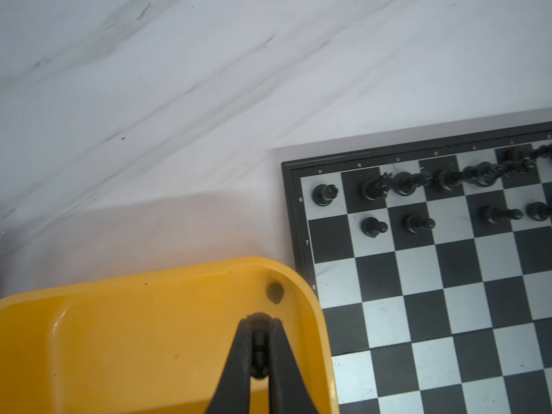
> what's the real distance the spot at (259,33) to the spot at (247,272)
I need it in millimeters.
224
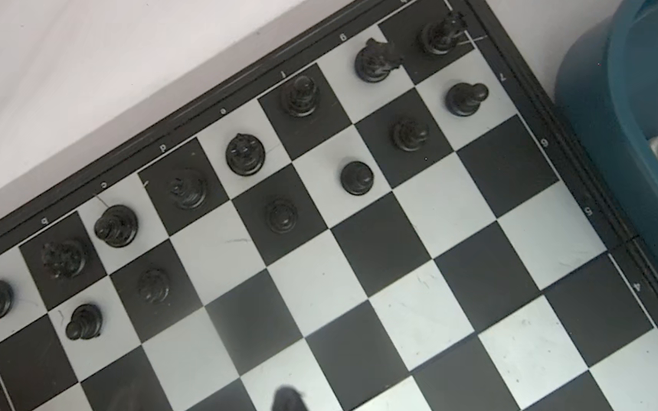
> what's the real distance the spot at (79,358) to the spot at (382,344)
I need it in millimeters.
148
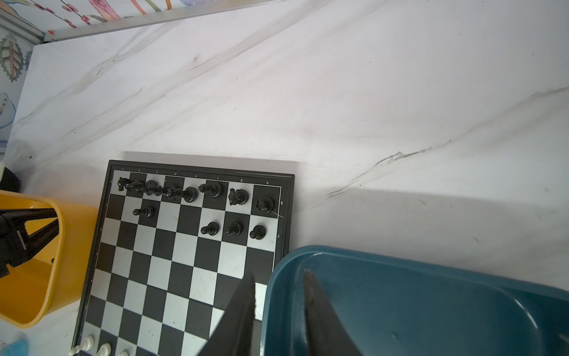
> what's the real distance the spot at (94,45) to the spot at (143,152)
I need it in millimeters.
291
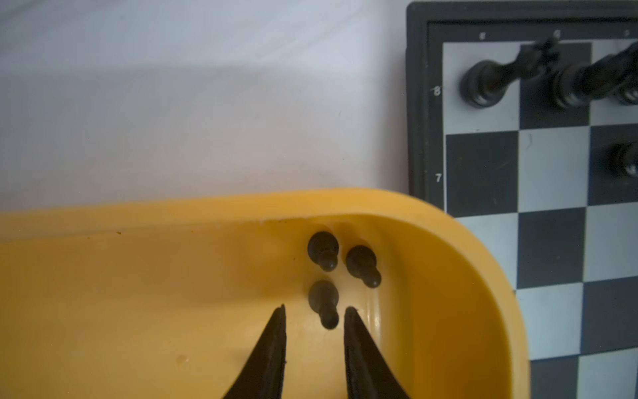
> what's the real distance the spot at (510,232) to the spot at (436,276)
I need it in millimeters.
57
